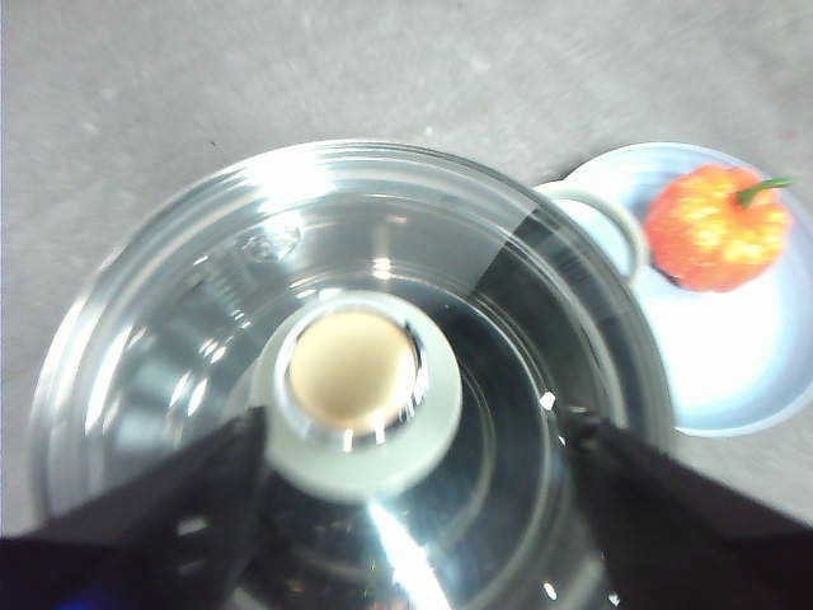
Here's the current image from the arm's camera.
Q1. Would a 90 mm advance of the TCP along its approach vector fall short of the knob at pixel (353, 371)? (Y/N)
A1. N

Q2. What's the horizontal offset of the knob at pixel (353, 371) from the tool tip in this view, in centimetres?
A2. left 1.9 cm

